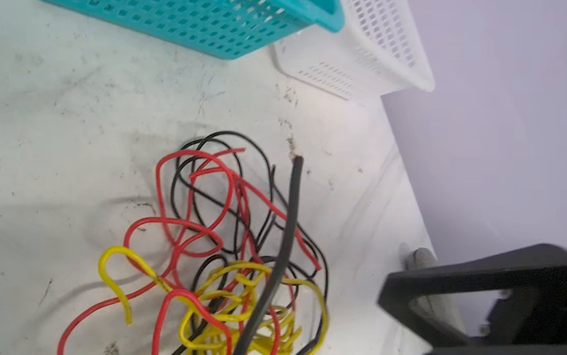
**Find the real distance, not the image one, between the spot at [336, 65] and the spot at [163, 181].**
Measured point to point, the spot at [336, 65] and the spot at [163, 181] are 253 millimetres apart.

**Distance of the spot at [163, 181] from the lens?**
Seen from the camera, the spot at [163, 181] lies at a depth of 238 millimetres.

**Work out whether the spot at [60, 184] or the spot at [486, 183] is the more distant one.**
Depth comparison of the spot at [60, 184] and the spot at [486, 183]: the farther is the spot at [486, 183].

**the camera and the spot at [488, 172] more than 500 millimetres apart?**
Yes.

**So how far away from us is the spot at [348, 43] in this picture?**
The distance from the camera to the spot at [348, 43] is 357 millimetres.

